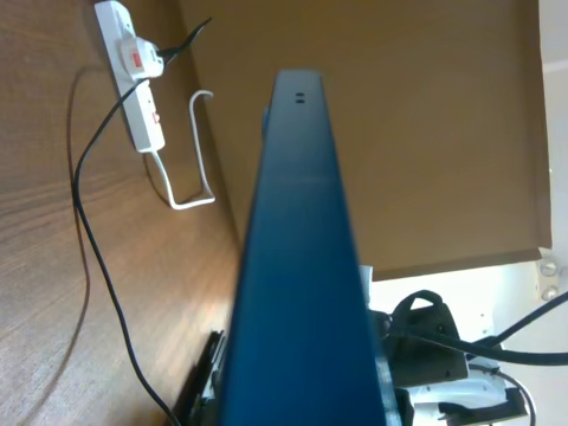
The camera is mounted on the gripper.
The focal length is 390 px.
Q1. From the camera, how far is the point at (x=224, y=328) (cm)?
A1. Somewhere near 78.9 cm.

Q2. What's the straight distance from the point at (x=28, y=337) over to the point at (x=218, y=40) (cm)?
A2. 80.6 cm

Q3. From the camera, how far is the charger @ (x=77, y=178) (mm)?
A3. 422 mm, roughly.

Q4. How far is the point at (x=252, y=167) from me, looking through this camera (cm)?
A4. Depth: 100.0 cm.

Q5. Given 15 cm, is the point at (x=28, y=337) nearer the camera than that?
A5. No.

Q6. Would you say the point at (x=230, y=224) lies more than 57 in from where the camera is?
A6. No.

